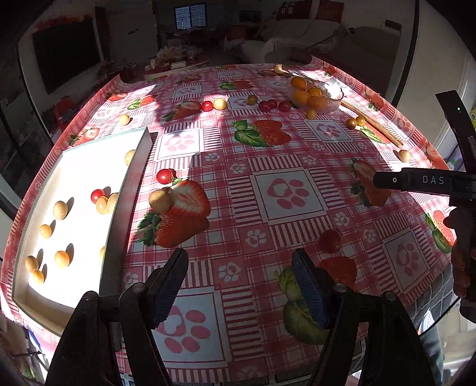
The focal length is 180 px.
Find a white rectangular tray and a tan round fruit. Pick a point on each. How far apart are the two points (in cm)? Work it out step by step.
White rectangular tray: at (118, 208), depth ≈ 15.5 cm
Tan round fruit: at (159, 200), depth ≈ 17.3 cm
Offset across the image ≈ 4.0 cm
Depth offset = 17.3 - 15.5 = 1.8 cm
Distance = √(offset across the image² + depth offset²) = √(4.0² + 1.8²) = 4.4 cm
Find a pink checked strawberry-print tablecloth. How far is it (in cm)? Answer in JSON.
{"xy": [286, 190], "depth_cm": 20.2}
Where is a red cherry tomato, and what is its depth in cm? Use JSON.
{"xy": [164, 175], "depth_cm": 19.7}
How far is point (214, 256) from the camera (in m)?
0.159
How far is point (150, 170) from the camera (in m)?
0.225
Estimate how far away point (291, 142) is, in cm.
25.3
